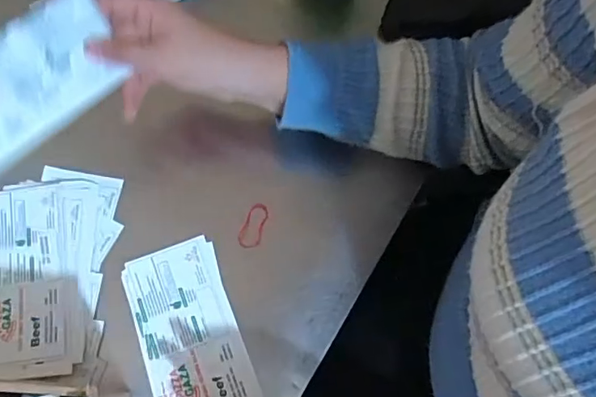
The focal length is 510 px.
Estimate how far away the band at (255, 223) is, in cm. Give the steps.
Edges: (262, 203), (245, 248)
True size ≈ 4.2 cm
Apparent size = sqrt((262 - 245)^2 + (248 - 203)^2) = 48 px
Distance = focal length * true size / apparent size = 510 * 4.2 / 48 = 44.6 cm
